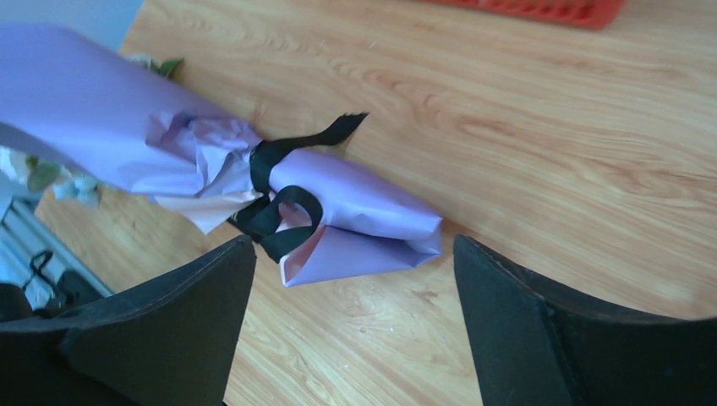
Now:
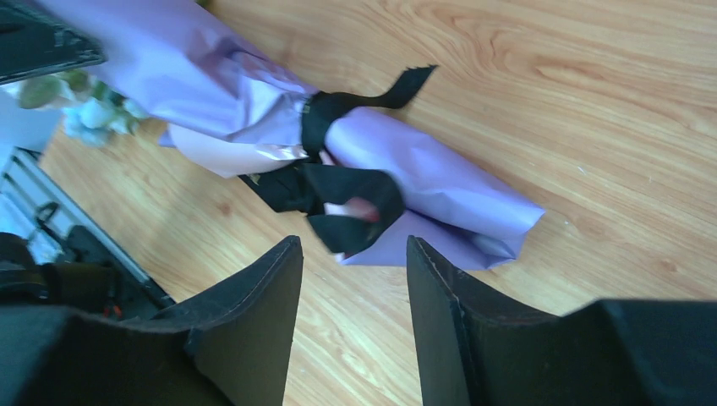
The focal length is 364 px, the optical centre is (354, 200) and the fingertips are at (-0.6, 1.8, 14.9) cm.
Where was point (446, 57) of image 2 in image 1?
[388, 116]
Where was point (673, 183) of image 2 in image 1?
[570, 223]
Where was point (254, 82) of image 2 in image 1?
[204, 148]
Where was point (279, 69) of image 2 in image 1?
[235, 128]
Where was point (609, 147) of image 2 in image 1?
[519, 192]
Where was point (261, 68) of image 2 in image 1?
[215, 131]
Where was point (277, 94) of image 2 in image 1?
[226, 153]
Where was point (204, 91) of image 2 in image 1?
[165, 165]
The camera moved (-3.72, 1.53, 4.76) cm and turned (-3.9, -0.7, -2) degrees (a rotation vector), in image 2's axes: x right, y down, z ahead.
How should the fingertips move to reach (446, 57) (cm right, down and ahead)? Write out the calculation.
In image 1: (388, 116)
Lens distortion: small
With the camera's turn undone = (388, 116) rotated by (3.9, 0.7, 2) degrees = (397, 91)
Disparity in x = 397 - 446 = -49 px
Pixels from centre = 397 - 354 = 43 px
Depth = (focal length * move right - pixels from centre * move ahead) / disparity = (364 * (-3.72) - 43 * 4.76) / (-49) = (-1354.08 - 204.68) / (-49) = -1558.76 / (-49) = 31.8 cm
Right of the camera ~ 8.1 cm
Down from the camera ~ -12.7 cm
From the fingertips = (right, down, depth) - fingertips = (8.1, -12.7, 31.8) - (-0.6, 1.8, 14.9) = (8.7, -14.5, 16.9) cm
Would closing now pinch that exact spot? no
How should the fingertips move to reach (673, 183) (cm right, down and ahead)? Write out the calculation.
In image 1: (570, 223)
Lens distortion: small
With the camera's turn undone = (570, 223) rotated by (3.9, 0.7, 2) degrees = (575, 206)
Disparity in x = 575 - 673 = -98 px
Pixels from centre = 575 - 354 = 221 px
Depth = (focal length * move right - pixels from centre * move ahead) / disparity = (364 * (-3.72) - 221 * 4.76) / (-98) = (-1354.08 - 1051.96) / (-98) = -2406.04 / (-98) = 24.6 cm
Right of the camera ~ 21.9 cm
Down from the camera ~ -1.2 cm
From the fingertips = (right, down, depth) - fingertips = (21.9, -1.2, 24.6) - (-0.6, 1.8, 14.9) = (22.5, -3.0, 9.7) cm
Would closing now pinch that exact spot? no
